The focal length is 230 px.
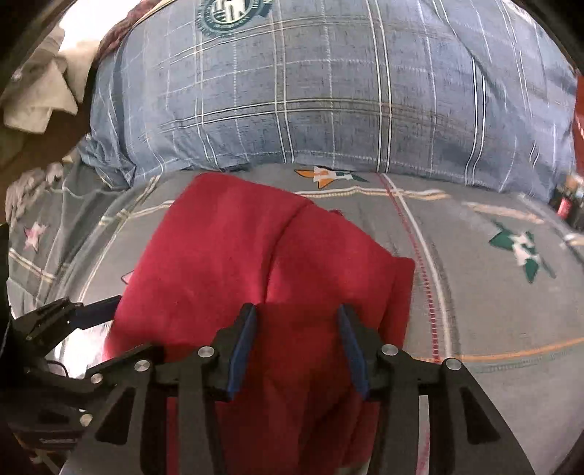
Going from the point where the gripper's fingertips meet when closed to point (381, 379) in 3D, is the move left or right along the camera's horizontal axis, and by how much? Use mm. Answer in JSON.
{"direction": "right", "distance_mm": 29}

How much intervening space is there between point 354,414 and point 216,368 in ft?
0.234

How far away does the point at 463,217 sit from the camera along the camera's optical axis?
7.99 inches

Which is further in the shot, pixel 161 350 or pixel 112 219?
pixel 112 219

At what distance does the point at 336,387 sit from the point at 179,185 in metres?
0.389

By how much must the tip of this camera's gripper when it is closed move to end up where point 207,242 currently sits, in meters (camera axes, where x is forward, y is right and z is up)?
(0.013, -0.058, 0.040)

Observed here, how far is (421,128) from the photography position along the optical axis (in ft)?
0.830

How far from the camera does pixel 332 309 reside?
11.5cm

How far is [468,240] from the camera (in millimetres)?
181

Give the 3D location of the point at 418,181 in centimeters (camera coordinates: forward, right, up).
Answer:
(27.3, 17.8, 9.2)

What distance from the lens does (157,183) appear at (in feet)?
1.237

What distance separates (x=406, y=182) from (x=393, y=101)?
122mm

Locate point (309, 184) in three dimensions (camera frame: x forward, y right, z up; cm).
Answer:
(29.2, 2.1, 8.3)

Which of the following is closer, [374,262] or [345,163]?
[374,262]

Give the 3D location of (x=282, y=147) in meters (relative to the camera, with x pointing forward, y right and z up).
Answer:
(0.338, -0.017, 0.161)

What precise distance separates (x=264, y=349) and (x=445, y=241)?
0.640 ft

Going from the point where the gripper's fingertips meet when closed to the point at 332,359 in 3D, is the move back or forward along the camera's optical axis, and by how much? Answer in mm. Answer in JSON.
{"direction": "back", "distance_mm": 30}

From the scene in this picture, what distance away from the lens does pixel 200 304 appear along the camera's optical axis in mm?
123

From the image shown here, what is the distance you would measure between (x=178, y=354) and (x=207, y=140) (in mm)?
361

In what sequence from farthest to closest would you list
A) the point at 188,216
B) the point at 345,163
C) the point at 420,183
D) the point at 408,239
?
the point at 345,163 > the point at 420,183 > the point at 408,239 > the point at 188,216

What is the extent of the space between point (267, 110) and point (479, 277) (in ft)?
1.161

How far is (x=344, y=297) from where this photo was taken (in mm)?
119

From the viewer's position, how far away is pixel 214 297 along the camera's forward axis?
12.4 cm

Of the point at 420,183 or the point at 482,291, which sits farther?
the point at 420,183

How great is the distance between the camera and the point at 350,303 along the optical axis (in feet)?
0.385

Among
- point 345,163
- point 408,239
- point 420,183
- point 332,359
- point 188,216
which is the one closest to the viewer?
point 332,359

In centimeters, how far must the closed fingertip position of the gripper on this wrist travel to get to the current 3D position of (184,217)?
10.5
